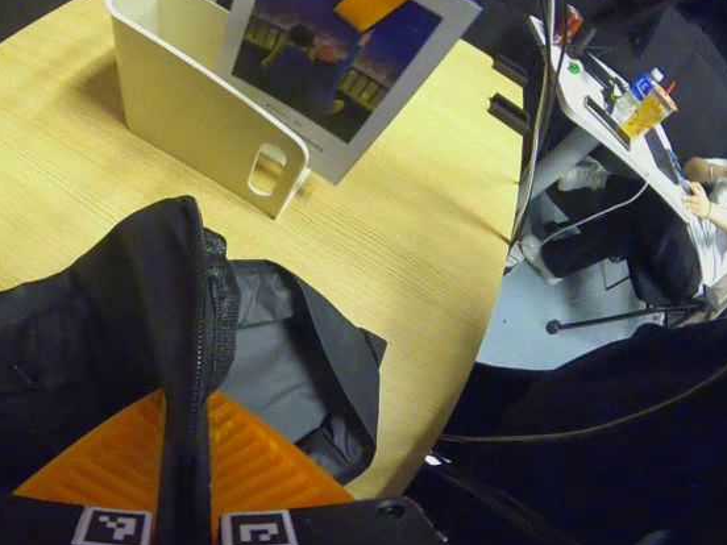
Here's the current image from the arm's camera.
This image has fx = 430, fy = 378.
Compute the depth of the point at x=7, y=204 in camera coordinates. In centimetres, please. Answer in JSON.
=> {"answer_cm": 32.9}
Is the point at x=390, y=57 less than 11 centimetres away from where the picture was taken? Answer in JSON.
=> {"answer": false}
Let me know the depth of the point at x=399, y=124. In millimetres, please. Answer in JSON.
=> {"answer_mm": 612}
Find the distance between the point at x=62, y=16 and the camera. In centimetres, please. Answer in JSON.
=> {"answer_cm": 41.7}
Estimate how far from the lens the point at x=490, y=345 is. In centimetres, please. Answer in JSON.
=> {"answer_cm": 153.4}
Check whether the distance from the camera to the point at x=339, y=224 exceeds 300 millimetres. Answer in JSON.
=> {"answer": true}
